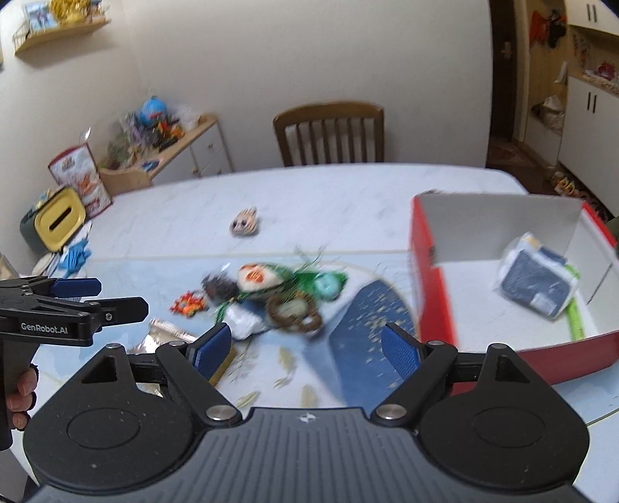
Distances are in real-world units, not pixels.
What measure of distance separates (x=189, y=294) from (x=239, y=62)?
1118mm

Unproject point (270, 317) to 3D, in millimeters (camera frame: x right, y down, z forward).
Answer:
(-43, 70, 337)

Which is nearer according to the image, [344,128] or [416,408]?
[416,408]

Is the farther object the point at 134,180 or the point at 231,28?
the point at 231,28

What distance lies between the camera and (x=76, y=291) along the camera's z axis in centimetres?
22.0

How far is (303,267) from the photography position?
42.0cm

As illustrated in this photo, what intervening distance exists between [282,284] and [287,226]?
0.522ft

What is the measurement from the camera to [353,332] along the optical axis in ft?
1.071

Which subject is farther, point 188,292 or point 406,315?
point 188,292

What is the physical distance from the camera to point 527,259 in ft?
0.935

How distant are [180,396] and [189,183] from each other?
0.764 metres

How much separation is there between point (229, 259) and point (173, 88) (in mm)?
1171

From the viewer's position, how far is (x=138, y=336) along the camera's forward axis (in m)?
0.365

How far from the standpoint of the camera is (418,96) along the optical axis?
1.057m

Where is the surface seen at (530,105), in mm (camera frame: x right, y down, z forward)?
(2234, -1522, 1932)

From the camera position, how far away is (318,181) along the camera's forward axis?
1.991ft

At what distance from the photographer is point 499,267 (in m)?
0.333
